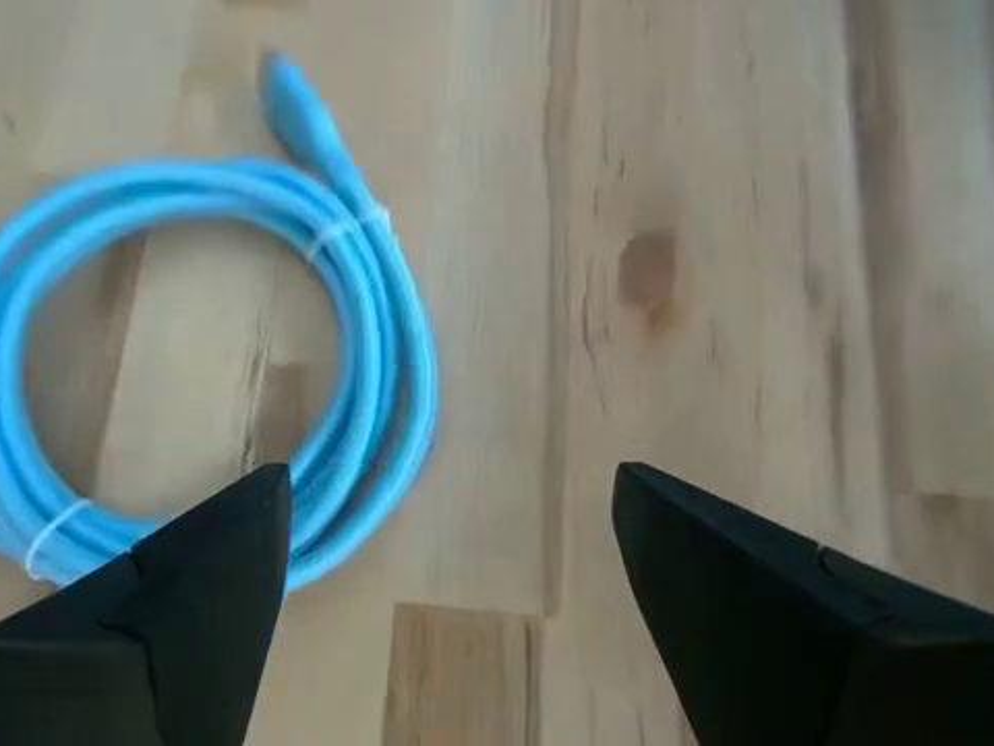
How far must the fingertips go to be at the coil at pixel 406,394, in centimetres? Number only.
8
